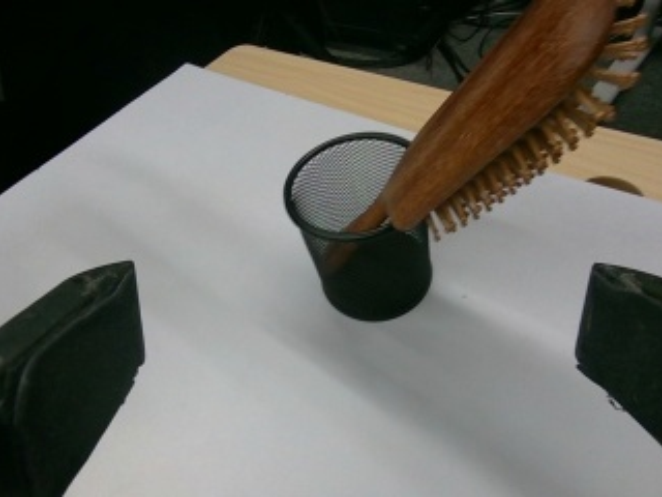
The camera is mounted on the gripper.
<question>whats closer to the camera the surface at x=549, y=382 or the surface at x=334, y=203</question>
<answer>Looks like the surface at x=549, y=382.</answer>
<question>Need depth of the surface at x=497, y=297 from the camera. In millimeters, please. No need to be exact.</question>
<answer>I'd say 312 millimetres.</answer>
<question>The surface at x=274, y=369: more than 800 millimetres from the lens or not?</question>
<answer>no</answer>
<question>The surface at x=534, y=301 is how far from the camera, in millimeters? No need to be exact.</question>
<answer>304 millimetres.</answer>
